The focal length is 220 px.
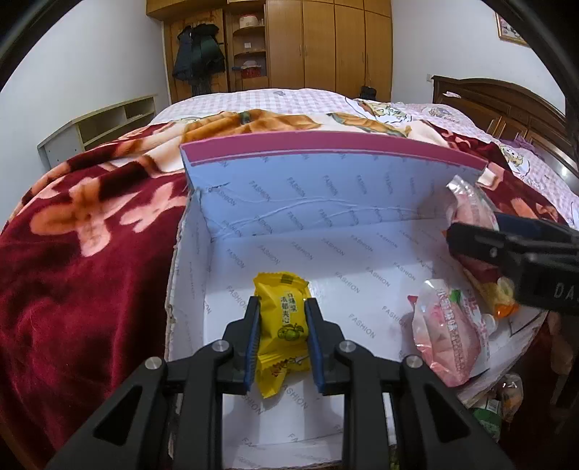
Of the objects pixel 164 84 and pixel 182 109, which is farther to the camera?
pixel 164 84

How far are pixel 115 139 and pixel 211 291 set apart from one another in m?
1.630

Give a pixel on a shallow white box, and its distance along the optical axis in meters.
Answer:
[326,260], 0.171 meters

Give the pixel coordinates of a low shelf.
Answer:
[98, 127]

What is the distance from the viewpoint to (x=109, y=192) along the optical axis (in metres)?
0.233

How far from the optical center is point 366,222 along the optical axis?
19.7 cm

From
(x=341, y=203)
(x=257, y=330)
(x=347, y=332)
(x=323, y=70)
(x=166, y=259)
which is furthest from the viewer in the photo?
(x=323, y=70)

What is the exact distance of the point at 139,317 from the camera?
121 mm

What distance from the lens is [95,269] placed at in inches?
5.96

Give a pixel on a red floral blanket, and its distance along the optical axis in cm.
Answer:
[91,253], 17.1 cm

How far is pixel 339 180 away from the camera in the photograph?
158mm

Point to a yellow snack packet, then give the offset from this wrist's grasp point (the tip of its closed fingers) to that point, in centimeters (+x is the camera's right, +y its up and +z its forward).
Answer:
[284, 318], offset (0.3, 0.1, -3.1)

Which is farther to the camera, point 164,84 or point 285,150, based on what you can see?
point 164,84

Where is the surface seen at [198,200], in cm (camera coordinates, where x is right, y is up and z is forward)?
(-5.8, 3.3, 14.9)

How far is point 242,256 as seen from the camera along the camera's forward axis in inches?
6.86

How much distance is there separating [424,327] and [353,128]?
1.799ft

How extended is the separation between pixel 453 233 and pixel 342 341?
96 mm

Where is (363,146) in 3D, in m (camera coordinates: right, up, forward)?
(0.058, 0.070, 0.135)

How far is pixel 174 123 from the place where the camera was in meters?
0.526

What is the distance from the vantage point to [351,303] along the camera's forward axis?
0.479 ft

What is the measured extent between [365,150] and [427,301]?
0.359 feet
